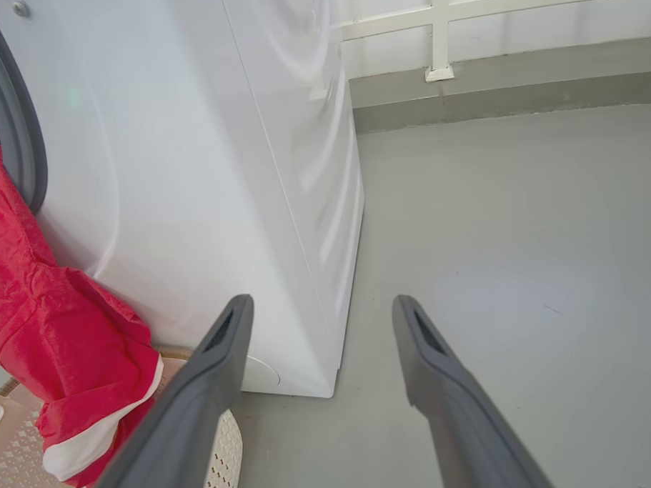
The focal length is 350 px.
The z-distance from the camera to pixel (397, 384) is 0.41 m.
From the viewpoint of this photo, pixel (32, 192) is 0.26 m away.
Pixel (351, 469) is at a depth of 0.36 m.
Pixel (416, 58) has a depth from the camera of 0.94 m.
